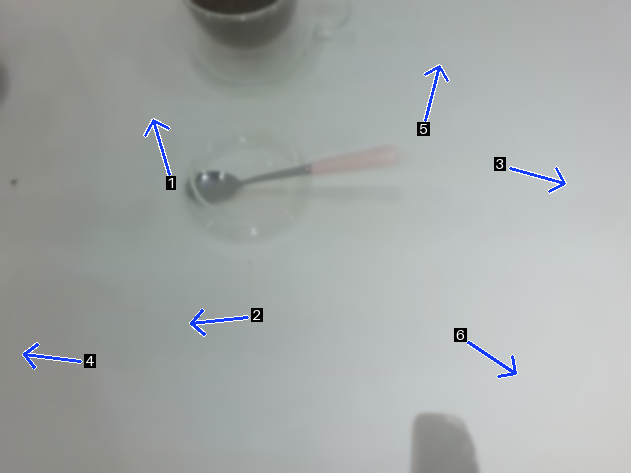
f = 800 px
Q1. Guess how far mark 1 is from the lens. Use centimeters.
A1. The camera sees mark 1 at a depth of 58.6 cm.

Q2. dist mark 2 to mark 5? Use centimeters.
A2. The actual distance between mark 2 and mark 5 is close to 26.5 cm.

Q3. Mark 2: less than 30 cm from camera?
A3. No

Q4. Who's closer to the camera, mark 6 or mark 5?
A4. Measured from the camera, the closer of mark 6 and mark 5 is mark 6.

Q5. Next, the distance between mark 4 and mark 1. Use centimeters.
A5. The distance from mark 4 to mark 1 is 19.2 cm.

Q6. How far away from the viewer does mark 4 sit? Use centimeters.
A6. Mark 4 has a depth from the camera of 49.9 cm.

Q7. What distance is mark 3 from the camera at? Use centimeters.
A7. Along the camera's viewing axis, mark 3 is 54.1 cm out.

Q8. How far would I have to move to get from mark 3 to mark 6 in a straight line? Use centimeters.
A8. The distance from mark 3 to mark 6 is 14.2 cm.

